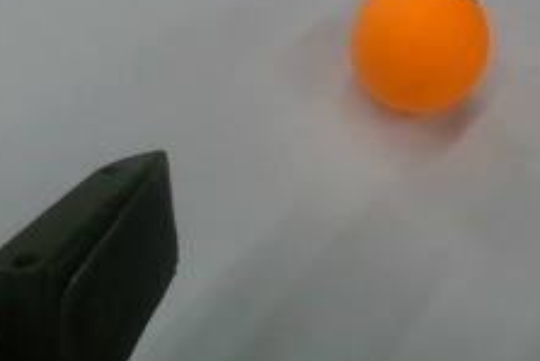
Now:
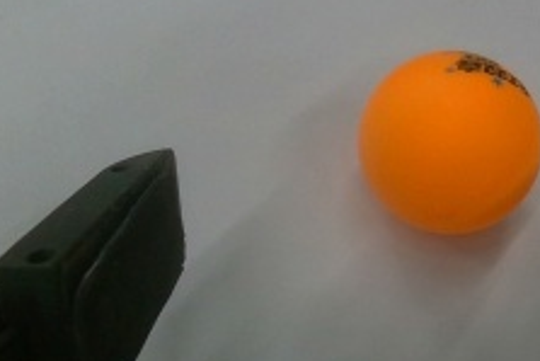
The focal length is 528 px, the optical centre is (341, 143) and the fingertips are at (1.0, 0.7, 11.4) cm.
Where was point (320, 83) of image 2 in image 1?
[316, 15]
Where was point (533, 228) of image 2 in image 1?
[488, 119]
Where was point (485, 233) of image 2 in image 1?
[447, 110]
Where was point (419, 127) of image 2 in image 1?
[395, 24]
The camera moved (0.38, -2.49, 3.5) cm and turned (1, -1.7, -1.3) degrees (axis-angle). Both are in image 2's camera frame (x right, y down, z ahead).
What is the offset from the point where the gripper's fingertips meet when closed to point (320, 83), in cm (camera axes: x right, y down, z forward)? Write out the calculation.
In image 1: (316, 15)
Lens distortion: small
With the camera's turn undone = (316, 15) rotated by (-1, 1.7, 1.3) degrees = (335, 24)
Parallax in y = 24 - 83 = -59 px
Pixels from centre = 24 - 143 = -119 px
Depth = (focal length * move down - pixels from centre * move ahead) / parallax = (528 * (-2.49) - (-119) * 3.5) / (-59) = (-1314.72 - (-416.5)) / (-59) = -898.22 / (-59) = 15.2 cm
Right of the camera = (x - centre x) * depth / focal length = (320 - 341) * 15.2 / 528 = -0.6 cm
Down from the camera = (y - centre y) * depth / focal length = (83 - 143) * 15.2 / 528 = -1.7 cm
From the fingertips = (right, down, depth) - fingertips = (-0.6, -1.7, 15.2) - (1.0, 0.7, 11.4) = (-1.6, -2.4, 3.8) cm
Between the fingers? no
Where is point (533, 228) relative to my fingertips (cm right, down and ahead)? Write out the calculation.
In image 1: (488, 119)
Lens distortion: small
With the camera's turn undone = (488, 119) rotated by (-1, 1.7, 1.3) degrees = (505, 132)
Parallax in y = 132 - 228 = -96 px
Pixels from centre = 132 - 143 = -11 px
Depth = (focal length * move down - pixels from centre * move ahead) / parallax = (528 * (-2.49) - (-11) * 3.5) / (-96) = (-1314.72 - (-38.5)) / (-96) = -1276.22 / (-96) = 13.3 cm
Right of the camera = (x - centre x) * depth / focal length = (533 - 341) * 13.3 / 528 = 4.8 cm
Down from the camera = (y - centre y) * depth / focal length = (228 - 143) * 13.3 / 528 = 2.1 cm
From the fingertips = (right, down, depth) - fingertips = (4.8, 2.1, 13.3) - (1.0, 0.7, 11.4) = (3.8, 1.4, 1.9) cm
Between the fingers? no
